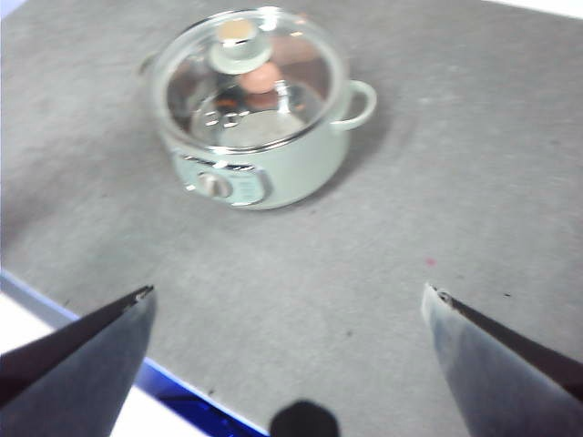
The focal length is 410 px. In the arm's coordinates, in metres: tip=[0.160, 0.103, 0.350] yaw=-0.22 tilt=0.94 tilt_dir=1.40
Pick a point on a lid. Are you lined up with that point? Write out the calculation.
Lid: at (256, 61)
Where the gripper would land if lowered straight down: (316, 413)
Offset right in the image ≈ -0.057 m
Offset up in the image ≈ 0.338 m
Image right, in the arm's axes = (cos(yaw), sin(yaw)) = (cos(-0.22), sin(-0.22)) = (0.976, -0.218)
Image up, in the arm's axes = (-sin(yaw), cos(yaw)) = (0.218, 0.976)
Move = offset right × image right + offset up × image up = -0.057 × (0.976, -0.218) + 0.338 × (0.218, 0.976) = (0.018, 0.342) m
Target = tip + move = (0.160, 0.103) + (0.018, 0.342) = (0.178, 0.445) m
Length of the move = √(0.018² + 0.342²) = 0.342 m
Lined up (within 0.02 m)? 0.342 ≥ 0.02, so no
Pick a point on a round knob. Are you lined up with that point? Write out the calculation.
Round knob: at (215, 186)
Where the gripper would land if lowered straight down: (316, 413)
Offset right in the image ≈ -0.109 m
Offset up in the image ≈ 0.228 m
Image right, in the arm's axes = (cos(yaw), sin(yaw)) = (cos(-0.22), sin(-0.22)) = (0.976, -0.218)
Image up, in the arm's axes = (-sin(yaw), cos(yaw)) = (0.218, 0.976)
Move = offset right × image right + offset up × image up = -0.109 × (0.976, -0.218) + 0.228 × (0.218, 0.976) = (-0.057, 0.246) m
Target = tip + move = (0.160, 0.103) + (-0.057, 0.246) = (0.103, 0.349) m
Length of the move = √((-0.057)² + 0.246²) = 0.253 m
Lined up (within 0.02 m)? 0.253 ≥ 0.02, so no
